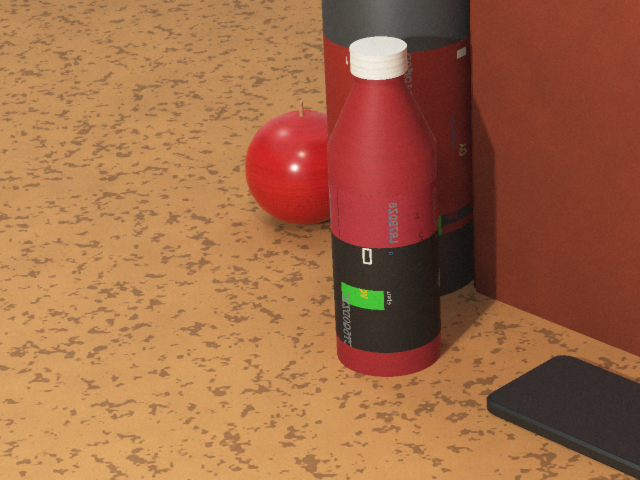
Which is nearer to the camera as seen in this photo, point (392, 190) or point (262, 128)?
point (392, 190)

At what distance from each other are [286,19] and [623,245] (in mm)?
617

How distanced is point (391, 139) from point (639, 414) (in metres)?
0.192

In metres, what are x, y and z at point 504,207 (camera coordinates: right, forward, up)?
(0.105, 1.152, 0.019)

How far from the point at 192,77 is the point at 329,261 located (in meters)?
0.345

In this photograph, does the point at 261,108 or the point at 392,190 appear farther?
the point at 261,108

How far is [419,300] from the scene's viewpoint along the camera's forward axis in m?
1.092

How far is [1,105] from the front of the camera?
1.505 m

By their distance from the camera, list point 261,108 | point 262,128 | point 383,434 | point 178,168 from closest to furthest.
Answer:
1. point 383,434
2. point 262,128
3. point 178,168
4. point 261,108

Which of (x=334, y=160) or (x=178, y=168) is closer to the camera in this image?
(x=334, y=160)

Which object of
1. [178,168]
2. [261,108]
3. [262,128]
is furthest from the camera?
[261,108]

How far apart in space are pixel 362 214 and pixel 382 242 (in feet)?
0.062

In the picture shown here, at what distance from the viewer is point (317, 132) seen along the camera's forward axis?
4.120 feet

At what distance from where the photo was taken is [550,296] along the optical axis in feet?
3.768

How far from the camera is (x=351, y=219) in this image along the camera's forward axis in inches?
42.18

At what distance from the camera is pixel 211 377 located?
3.657 feet

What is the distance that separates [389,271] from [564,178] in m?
0.114

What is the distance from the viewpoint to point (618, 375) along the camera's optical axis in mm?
1079

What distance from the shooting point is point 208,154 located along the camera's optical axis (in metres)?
1.401

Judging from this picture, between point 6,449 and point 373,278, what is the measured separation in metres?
0.214

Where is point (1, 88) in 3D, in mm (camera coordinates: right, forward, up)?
(-243, 1537, 116)

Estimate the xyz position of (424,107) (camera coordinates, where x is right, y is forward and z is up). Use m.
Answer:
(0.059, 1.136, 0.075)

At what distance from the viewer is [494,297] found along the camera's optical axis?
1183 millimetres
